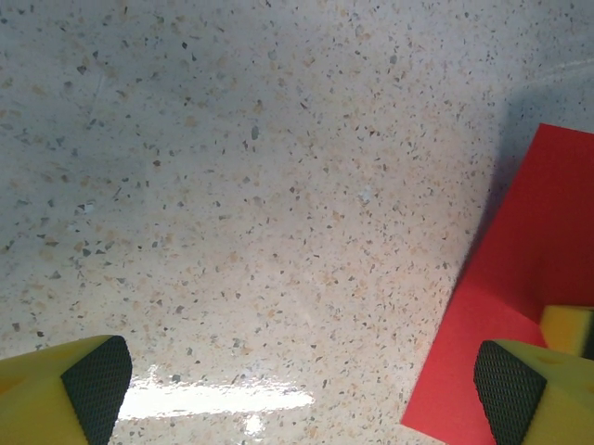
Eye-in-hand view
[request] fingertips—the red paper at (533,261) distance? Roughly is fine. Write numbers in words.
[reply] Eighteen centimetres
